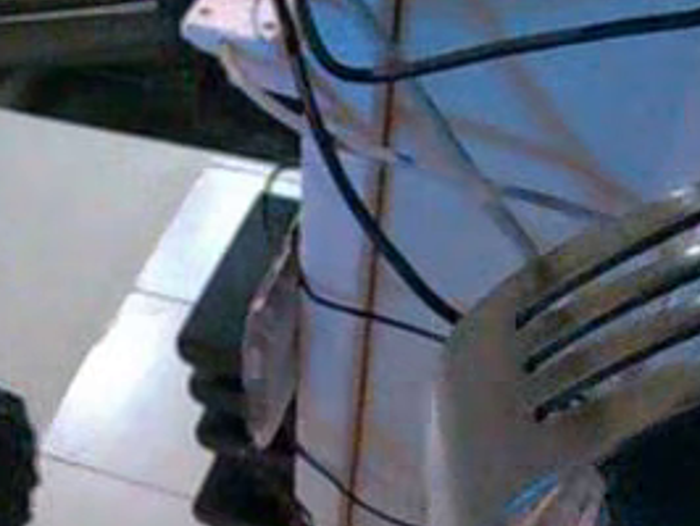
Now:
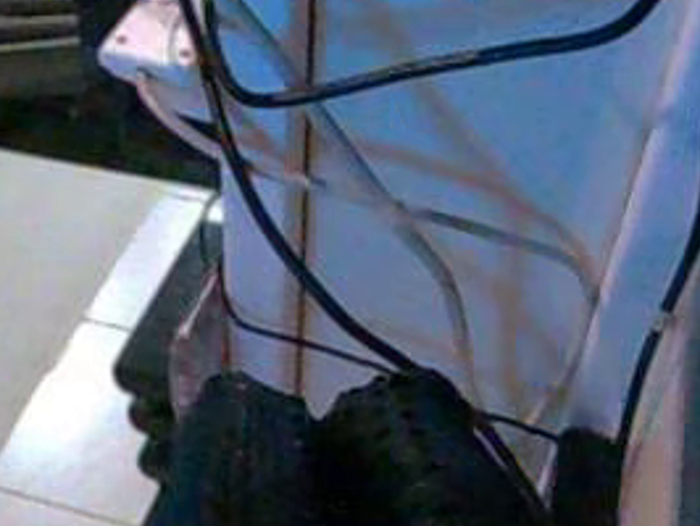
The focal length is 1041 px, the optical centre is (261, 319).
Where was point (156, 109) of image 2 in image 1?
[240, 81]
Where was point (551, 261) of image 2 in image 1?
hidden
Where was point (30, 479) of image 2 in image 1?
[80, 449]
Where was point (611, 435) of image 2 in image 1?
hidden
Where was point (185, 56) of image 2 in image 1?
[269, 28]
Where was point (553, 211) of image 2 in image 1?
[638, 188]
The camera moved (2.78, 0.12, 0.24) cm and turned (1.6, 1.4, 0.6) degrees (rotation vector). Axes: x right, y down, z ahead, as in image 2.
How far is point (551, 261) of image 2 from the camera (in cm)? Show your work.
In image 1: hidden, so can't triangulate
Estimated depth ≈ 52.8 cm
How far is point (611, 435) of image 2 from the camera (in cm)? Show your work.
In image 1: hidden, so can't triangulate
Estimated depth ≈ 56.4 cm
